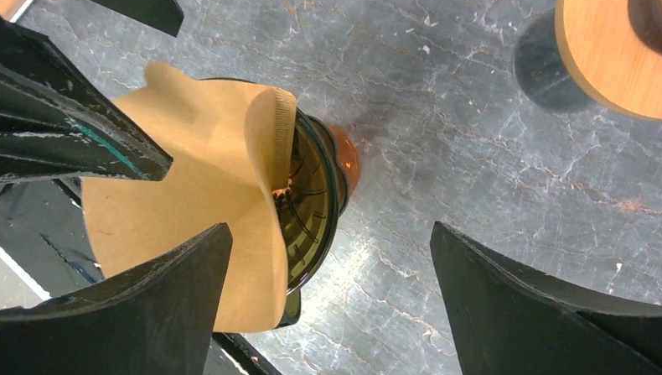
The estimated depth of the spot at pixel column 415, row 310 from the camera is 0.365 m.
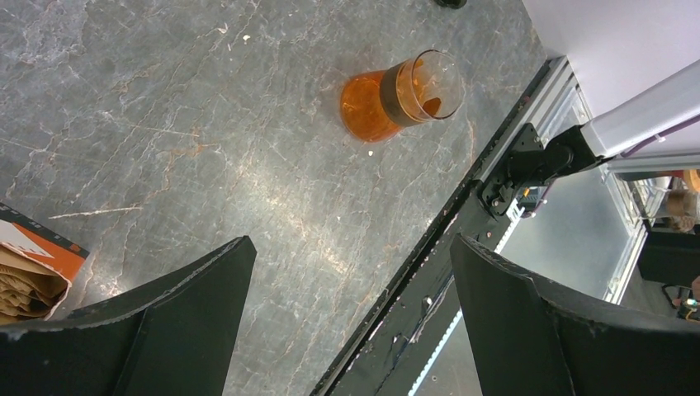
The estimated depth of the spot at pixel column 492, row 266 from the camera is 0.106 m.
